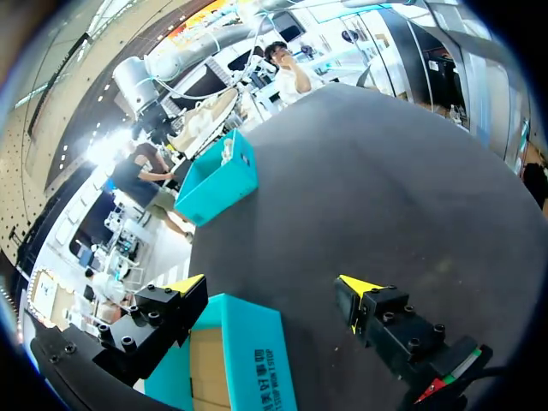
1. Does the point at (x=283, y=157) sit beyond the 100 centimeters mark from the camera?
No
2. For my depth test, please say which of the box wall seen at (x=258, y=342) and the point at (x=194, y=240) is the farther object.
point at (x=194, y=240)
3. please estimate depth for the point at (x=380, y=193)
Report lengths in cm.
33.0
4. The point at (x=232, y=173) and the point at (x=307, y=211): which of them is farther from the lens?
point at (x=232, y=173)
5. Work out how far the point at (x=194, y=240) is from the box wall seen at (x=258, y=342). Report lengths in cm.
52.9
